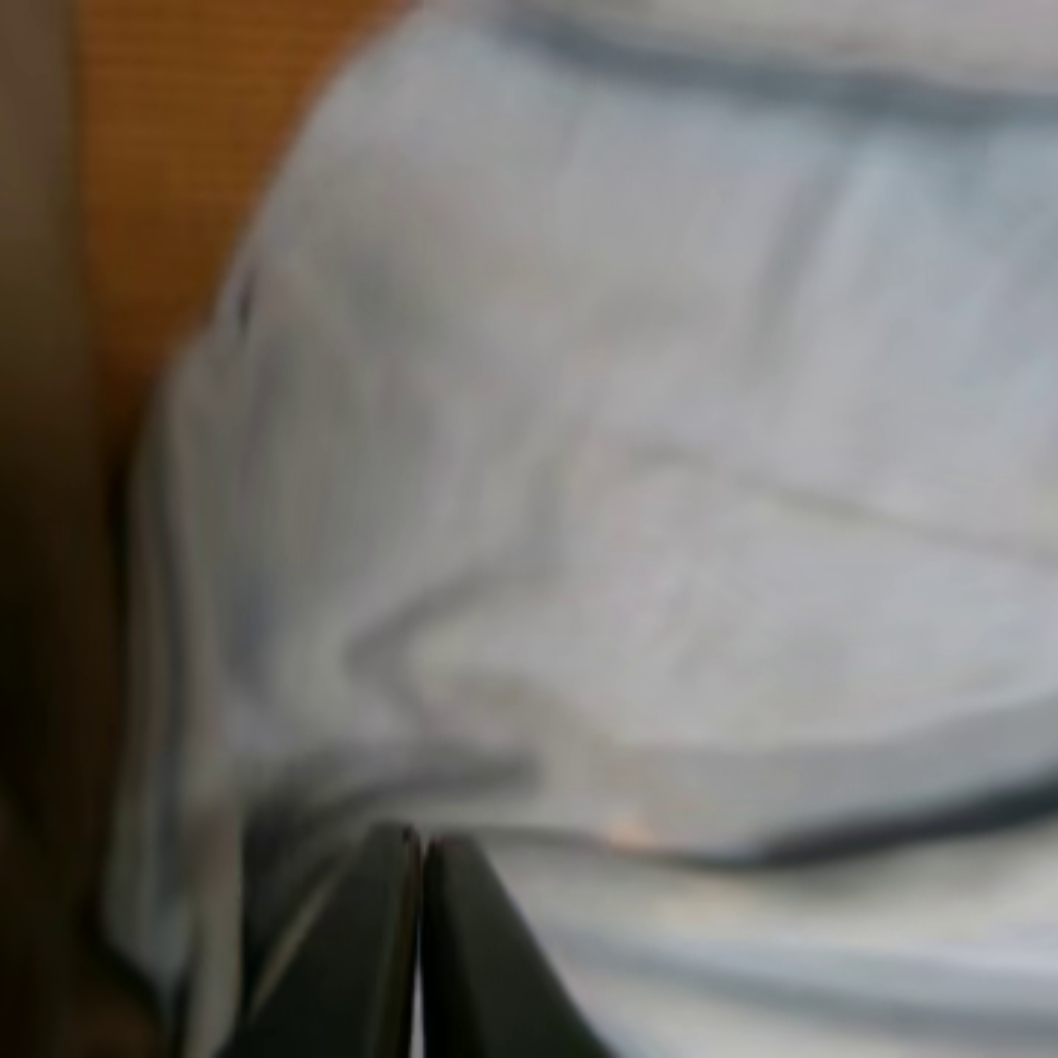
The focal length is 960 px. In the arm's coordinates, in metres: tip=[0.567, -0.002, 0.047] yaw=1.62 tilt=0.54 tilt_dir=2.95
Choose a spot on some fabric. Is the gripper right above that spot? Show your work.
Fabric: at (753, 483)
Spot straight below the gripper: (375, 777)
Offset right in the image ≈ 0.061 m
Offset up in the image ≈ 0.046 m
Image right, in the arm's axes = (cos(yaw), sin(yaw)) = (cos(1.62), sin(1.62)) = (-0.049, 0.999)
Image up, in the arm's axes = (-sin(yaw), cos(yaw)) = (-0.999, -0.049)
Move = offset right * image right + offset up * image up = 0.061 * (-0.049, 0.999) + 0.046 * (-0.999, -0.049) = (-0.049, 0.059) m
Target = tip + move = (0.567, -0.002) + (-0.049, 0.059) = (0.518, 0.057) m
Distance to move = sqrt((-0.049)^2 + 0.059^2) = 0.077 m
Lined up (within 0.02 m)? 0.077 >= 0.02, so no
